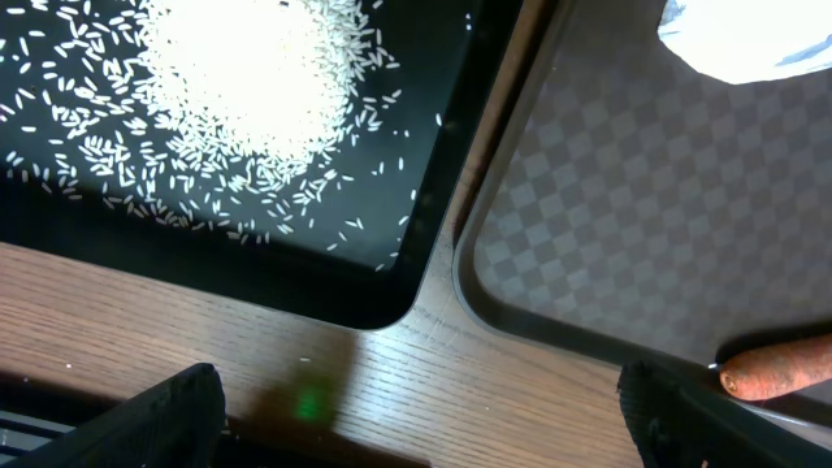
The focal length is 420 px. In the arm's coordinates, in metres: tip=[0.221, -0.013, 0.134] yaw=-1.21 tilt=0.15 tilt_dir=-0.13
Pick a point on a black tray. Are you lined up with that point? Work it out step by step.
Black tray: at (304, 280)
Spot straight below the gripper: (398, 214)
Offset right in the image ~ -0.052 m
Offset up in the image ~ -0.036 m
Image right, in the arm's axes = (cos(yaw), sin(yaw)) = (cos(-1.21), sin(-1.21)) = (0.353, -0.936)
Image up, in the arm's axes = (-sin(yaw), cos(yaw)) = (0.936, 0.353)
Move = offset right * image right + offset up * image up = -0.052 * (0.353, -0.936) + (-0.036) * (0.936, 0.353) = (-0.052, 0.036) m
New position = tip + move = (0.221, -0.013) + (-0.052, 0.036) = (0.169, 0.023) m
Length of the move = sqrt((-0.052)**2 + 0.036**2) = 0.063 m
Lined up (within 0.02 m)? 0.063 >= 0.02, so no
